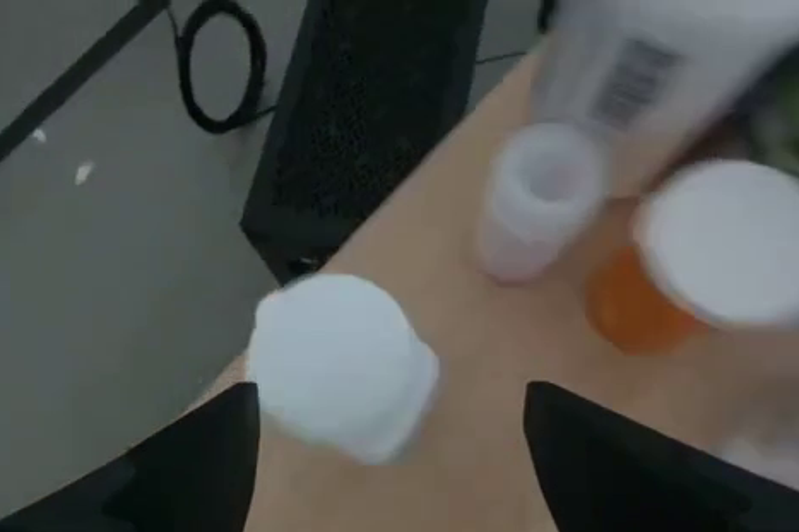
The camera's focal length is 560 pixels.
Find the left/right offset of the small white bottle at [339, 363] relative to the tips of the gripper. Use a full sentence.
In the left-right direction, the small white bottle at [339, 363] is displaced from the claw by 1.1 cm to the left.
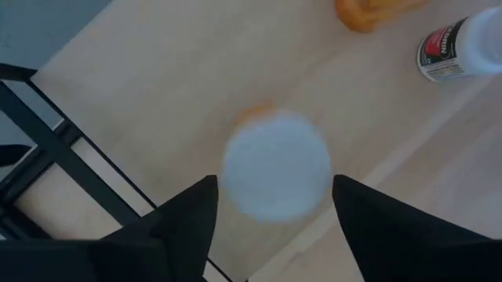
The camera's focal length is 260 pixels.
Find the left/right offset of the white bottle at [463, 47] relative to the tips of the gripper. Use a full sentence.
In the left-right direction, the white bottle at [463, 47] is displaced from the claw by 10.4 cm to the right.
